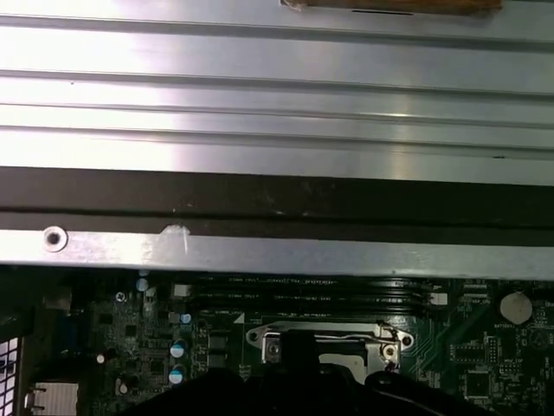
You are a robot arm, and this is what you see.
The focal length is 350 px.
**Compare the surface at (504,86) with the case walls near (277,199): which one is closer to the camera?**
The case walls near (277,199).

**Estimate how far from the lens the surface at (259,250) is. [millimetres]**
64 millimetres.

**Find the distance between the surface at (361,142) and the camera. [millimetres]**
246 millimetres.

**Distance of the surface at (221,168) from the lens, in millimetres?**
241 millimetres.

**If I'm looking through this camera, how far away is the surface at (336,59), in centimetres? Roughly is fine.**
25 centimetres.

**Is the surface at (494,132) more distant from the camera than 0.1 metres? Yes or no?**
Yes.

